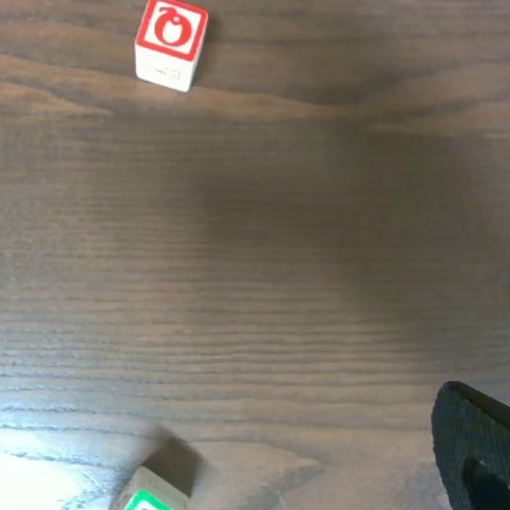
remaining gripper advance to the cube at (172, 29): 17.4 centimetres
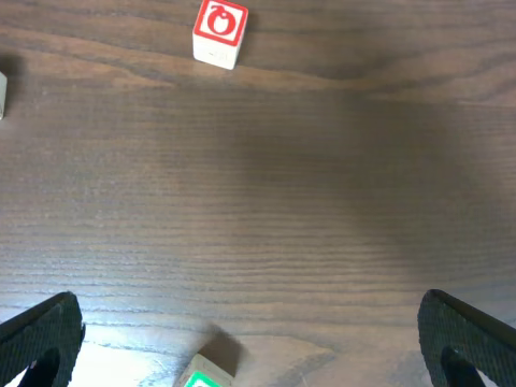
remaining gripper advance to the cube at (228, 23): 17.4 centimetres
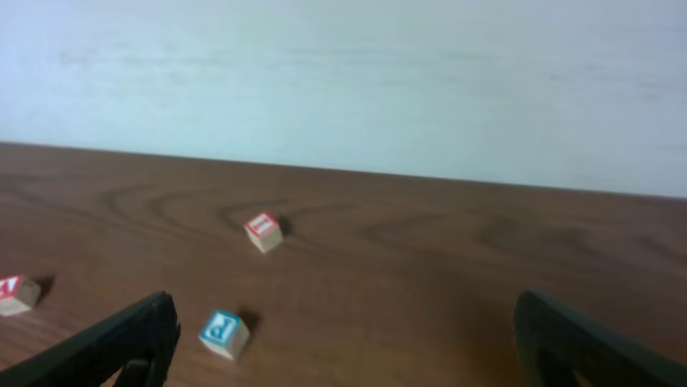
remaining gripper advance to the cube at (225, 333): 16.2 centimetres
